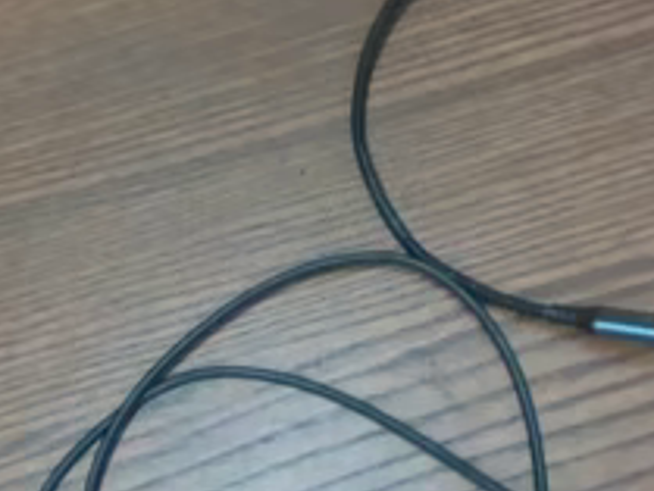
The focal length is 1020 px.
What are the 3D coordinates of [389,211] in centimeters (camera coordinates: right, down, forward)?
(2.1, -1.2, 38.4)

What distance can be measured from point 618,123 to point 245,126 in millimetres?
137

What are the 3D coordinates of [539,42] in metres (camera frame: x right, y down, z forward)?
(0.078, -0.076, 0.410)

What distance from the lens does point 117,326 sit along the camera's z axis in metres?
0.373

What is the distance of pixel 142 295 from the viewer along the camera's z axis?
377mm

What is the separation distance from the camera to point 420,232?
15.06 inches

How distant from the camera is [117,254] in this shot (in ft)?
1.260

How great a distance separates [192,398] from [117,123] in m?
0.118

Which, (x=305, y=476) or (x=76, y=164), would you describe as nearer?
(x=305, y=476)

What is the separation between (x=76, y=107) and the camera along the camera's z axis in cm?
40.9

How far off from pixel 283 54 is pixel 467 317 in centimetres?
12.9

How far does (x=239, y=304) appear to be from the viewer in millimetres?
374

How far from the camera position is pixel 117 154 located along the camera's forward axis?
400 mm

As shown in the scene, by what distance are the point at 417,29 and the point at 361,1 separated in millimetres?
26

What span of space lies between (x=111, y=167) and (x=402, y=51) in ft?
0.398

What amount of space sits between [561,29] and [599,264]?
3.76 inches

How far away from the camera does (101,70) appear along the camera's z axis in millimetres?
415

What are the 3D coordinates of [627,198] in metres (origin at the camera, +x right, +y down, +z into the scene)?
(0.104, -0.015, 0.385)

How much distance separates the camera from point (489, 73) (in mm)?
406
